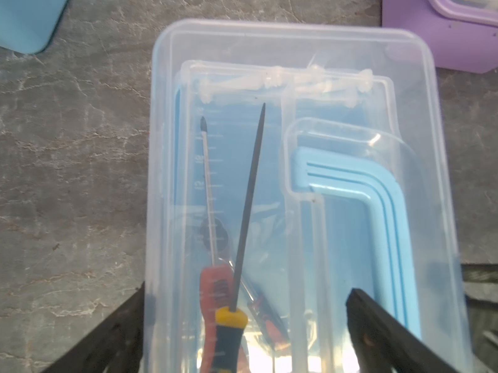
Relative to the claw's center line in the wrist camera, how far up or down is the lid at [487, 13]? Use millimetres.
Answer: In the wrist camera image, the vertical offset of the lid at [487, 13] from the gripper's pointing line is 130 mm up.
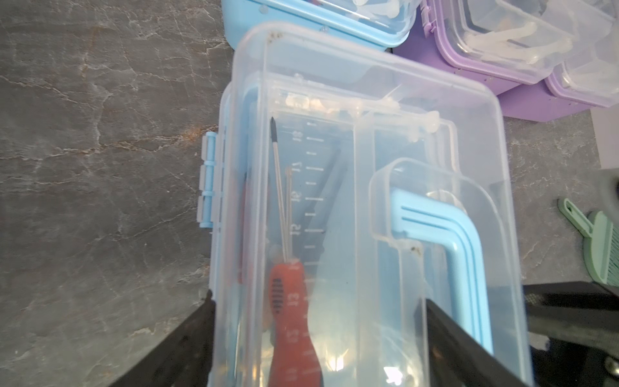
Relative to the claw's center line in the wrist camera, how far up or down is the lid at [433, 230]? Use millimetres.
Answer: In the wrist camera image, the vertical offset of the lid at [433, 230] from the gripper's pointing line is 35 mm up.
